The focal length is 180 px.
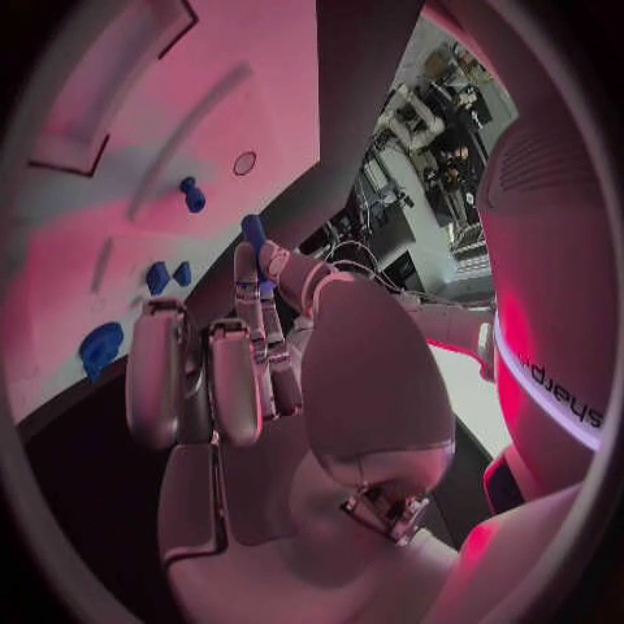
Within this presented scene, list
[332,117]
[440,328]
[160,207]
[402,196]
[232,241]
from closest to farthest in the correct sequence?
[160,207] → [332,117] → [232,241] → [440,328] → [402,196]

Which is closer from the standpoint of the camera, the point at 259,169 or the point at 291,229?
the point at 259,169

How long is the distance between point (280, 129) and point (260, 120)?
27 millimetres

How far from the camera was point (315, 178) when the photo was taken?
257mm

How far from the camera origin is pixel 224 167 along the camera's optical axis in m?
0.113

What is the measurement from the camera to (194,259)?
18.5 centimetres

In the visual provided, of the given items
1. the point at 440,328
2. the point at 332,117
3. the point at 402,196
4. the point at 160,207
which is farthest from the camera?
the point at 402,196

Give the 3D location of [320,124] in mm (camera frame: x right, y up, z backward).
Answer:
(13, 160, -147)

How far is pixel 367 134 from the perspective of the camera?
8.87 inches

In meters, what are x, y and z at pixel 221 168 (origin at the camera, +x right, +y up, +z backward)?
(-0.069, 0.091, -0.112)

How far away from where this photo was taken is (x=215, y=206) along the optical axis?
0.143 meters

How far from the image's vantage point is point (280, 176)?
185 mm

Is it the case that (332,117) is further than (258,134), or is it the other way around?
(332,117)

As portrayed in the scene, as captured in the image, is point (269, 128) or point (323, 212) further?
point (323, 212)

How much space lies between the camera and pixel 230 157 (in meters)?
0.110

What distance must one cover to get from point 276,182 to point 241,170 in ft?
0.224

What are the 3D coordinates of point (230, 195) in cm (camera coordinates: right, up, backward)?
(-7.6, 9.1, -14.8)

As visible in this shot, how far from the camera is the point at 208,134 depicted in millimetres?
79

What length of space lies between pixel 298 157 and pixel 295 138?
3.4 centimetres

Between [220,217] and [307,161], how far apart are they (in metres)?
0.125

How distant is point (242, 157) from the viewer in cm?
11.9

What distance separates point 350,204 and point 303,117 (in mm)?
550

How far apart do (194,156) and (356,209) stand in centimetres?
63.7
